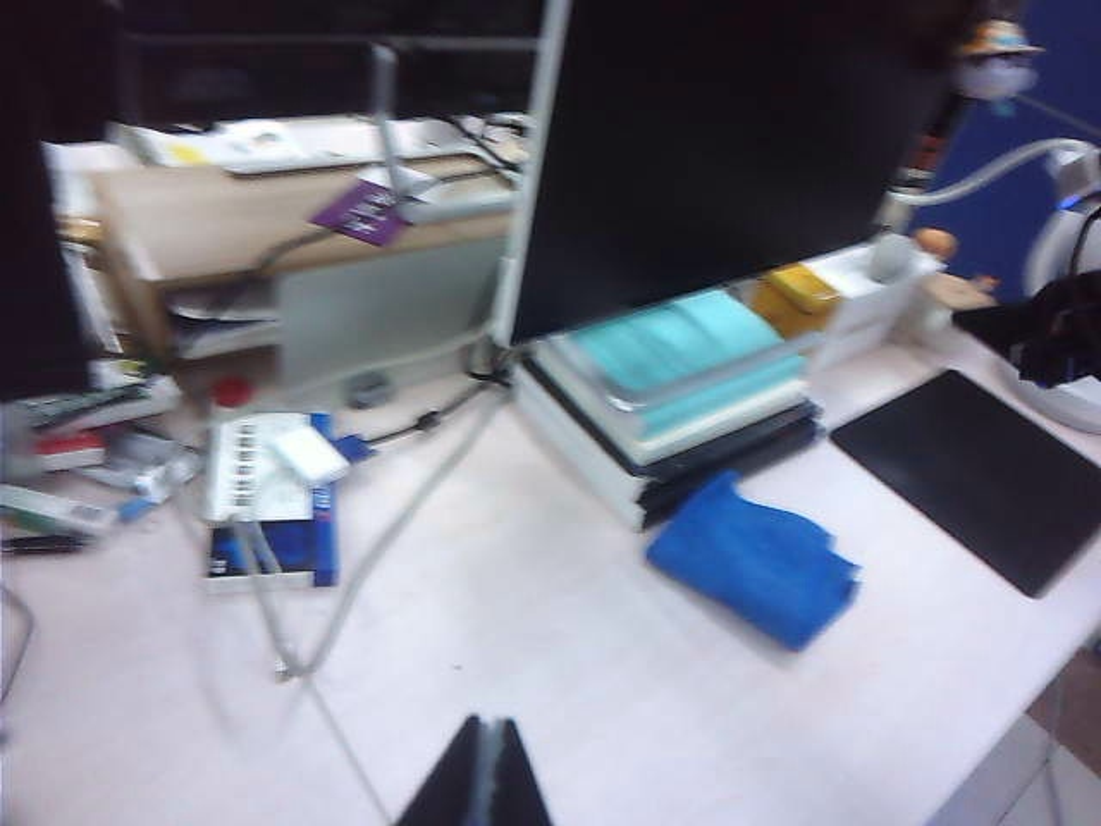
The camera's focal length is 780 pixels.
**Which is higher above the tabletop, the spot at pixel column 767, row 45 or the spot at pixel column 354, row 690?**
spot at pixel column 767, row 45

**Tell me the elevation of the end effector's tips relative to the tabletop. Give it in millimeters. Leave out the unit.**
465

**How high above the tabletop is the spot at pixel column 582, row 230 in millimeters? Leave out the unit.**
280

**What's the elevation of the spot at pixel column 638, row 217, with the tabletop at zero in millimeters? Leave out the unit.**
281

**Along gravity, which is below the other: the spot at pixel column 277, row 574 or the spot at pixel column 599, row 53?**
spot at pixel column 277, row 574

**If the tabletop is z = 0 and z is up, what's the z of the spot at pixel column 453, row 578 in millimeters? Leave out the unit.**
0

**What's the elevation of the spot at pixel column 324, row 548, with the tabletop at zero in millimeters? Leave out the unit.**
21

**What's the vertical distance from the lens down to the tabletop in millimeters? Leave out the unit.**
557

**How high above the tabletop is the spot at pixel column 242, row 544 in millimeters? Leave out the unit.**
23

